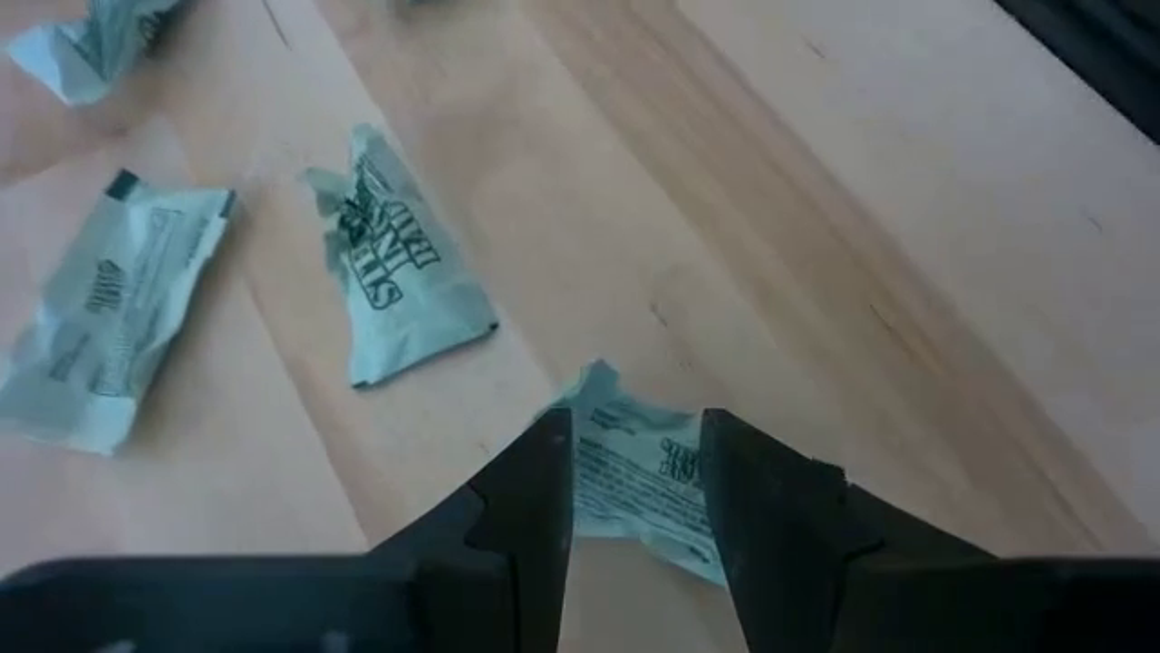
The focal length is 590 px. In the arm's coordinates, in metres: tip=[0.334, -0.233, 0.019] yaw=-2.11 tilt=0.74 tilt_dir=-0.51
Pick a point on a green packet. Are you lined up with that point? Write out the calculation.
Green packet: at (91, 347)
Going straight down, the gripper lands at: (638, 436)
Error right in the picture ≈ -0.116 m
Error up in the picture ≈ 0.020 m
Picture right, in the arm's axes = (cos(yaw), sin(yaw)) = (cos(-2.11), sin(-2.11)) = (-0.513, -0.858)
Picture up, in the arm's axes = (-sin(yaw), cos(yaw)) = (0.858, -0.513)
Move = error right * picture right + error up * picture up = -0.116 * (-0.513, -0.858) + 0.020 * (0.858, -0.513) = (0.077, 0.089) m
Target = tip + move = (0.334, -0.233) + (0.077, 0.089) = (0.411, -0.144) m
Length of the move = sqrt(0.077^2 + 0.089^2) = 0.118 m
Lined up (within 0.02 m)? 0.118 >= 0.02, so no
